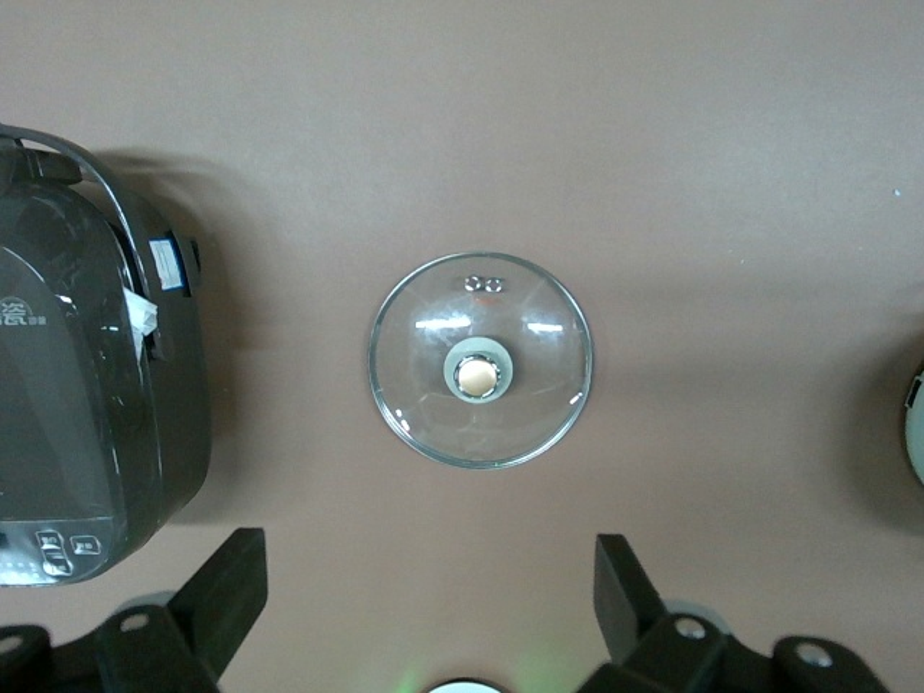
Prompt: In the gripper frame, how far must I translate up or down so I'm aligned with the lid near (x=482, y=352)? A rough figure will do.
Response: Up by 3 cm.

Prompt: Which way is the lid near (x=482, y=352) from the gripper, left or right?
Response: Right.

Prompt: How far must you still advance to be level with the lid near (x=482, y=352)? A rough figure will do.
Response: 40 cm.

